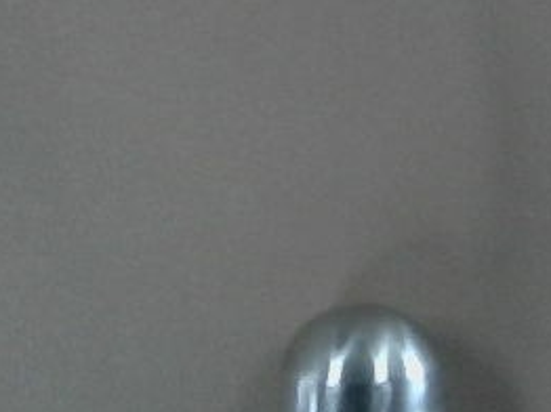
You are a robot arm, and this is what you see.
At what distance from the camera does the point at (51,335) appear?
16.3 cm
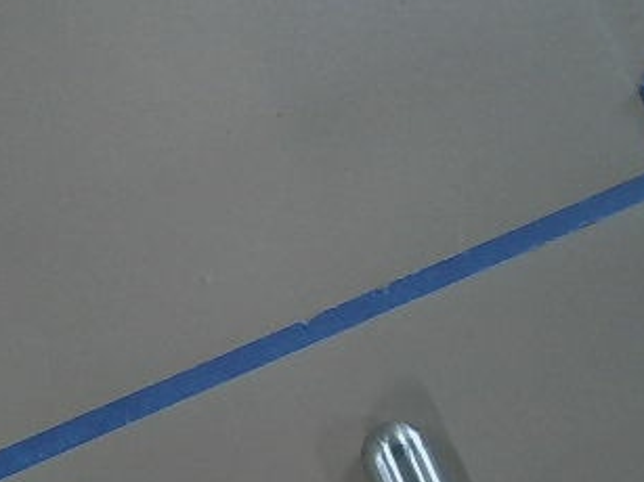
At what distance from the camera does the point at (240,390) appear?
35.6 cm
